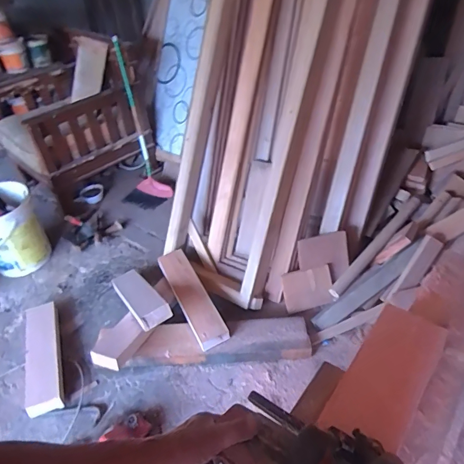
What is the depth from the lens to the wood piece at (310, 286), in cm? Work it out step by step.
Edges: (283, 294), (332, 284)
True size parallel to the image plane ≈ 21.1 cm
Size in the image = √((332 − 283)² + (294 − 284)²) = 50 px
Focal length ≈ 400 px
Depth = focal length × true size / size in the image = 400 × 21.1 / 50 = 168.8 cm
